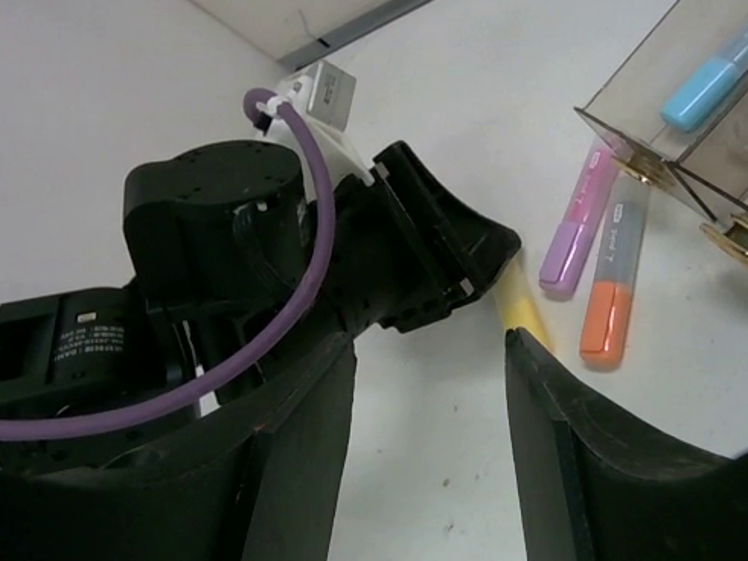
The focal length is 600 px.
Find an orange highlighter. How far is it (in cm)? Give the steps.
Position in the image: (608, 308)
Opposite edges: (595, 268), (636, 275)
Size in the image = sqrt((636 - 595)^2 + (275 - 268)^2) = 42 px
Physical size ≈ 2.3 cm
Depth = focal length * physical size / size in the image = 600 * 2.3 / 42 = 32.9 cm
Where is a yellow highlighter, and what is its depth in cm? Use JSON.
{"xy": [514, 296], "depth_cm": 37.6}
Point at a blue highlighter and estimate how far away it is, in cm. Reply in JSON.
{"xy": [710, 84], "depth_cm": 34.0}
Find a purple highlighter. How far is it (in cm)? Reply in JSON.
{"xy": [572, 244], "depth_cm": 36.6}
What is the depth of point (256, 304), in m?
0.248
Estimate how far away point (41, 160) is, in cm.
69.6
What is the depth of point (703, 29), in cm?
34.7
